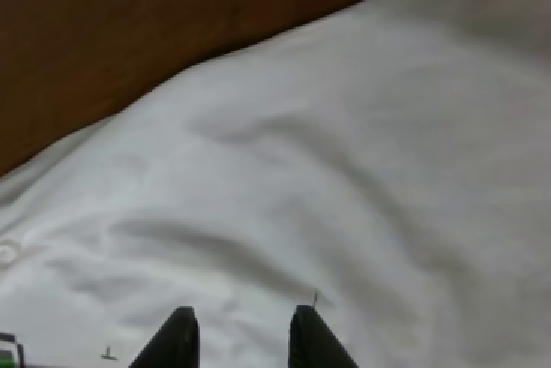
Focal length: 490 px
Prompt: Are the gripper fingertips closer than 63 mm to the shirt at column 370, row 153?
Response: No.

